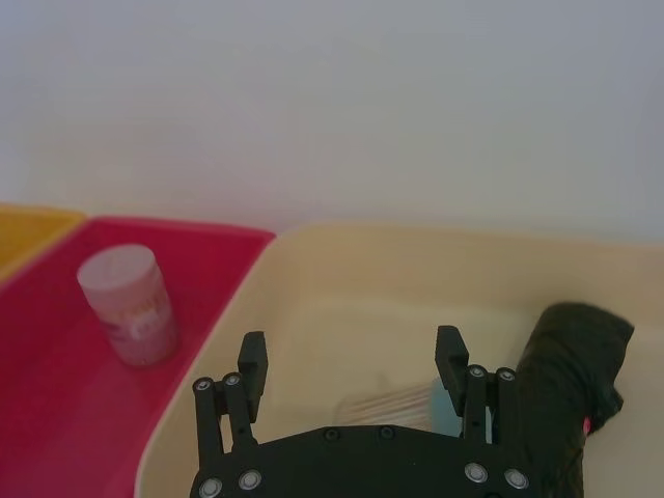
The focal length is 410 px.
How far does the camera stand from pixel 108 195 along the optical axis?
0.442 meters

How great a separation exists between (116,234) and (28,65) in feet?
0.614

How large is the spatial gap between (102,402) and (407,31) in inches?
13.22

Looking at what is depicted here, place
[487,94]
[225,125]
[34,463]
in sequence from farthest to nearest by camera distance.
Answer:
[225,125]
[487,94]
[34,463]

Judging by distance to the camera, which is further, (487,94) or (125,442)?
(487,94)

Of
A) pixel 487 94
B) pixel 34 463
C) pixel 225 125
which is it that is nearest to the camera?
pixel 34 463

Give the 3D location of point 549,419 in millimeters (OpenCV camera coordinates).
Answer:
(116, 91, 217)

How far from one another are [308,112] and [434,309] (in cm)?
19.5

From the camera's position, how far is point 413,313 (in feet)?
1.070

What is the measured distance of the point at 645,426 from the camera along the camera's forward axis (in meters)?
0.252

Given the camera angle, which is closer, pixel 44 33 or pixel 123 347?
pixel 123 347

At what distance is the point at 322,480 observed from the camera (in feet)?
0.323

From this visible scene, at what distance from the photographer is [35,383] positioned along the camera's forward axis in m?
0.287

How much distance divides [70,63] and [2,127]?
0.129m

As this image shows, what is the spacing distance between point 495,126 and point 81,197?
1.412 feet

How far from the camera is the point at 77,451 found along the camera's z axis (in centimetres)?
25.1

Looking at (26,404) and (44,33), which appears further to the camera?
(44,33)

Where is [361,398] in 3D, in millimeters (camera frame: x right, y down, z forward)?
(18, 100, 271)

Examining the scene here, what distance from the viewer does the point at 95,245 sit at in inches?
13.95

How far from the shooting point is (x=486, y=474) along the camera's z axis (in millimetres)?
99

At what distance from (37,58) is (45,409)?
309 mm

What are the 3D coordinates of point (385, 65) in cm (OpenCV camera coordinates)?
(3.9, -14.0, 30.9)

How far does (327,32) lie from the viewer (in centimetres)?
30.3
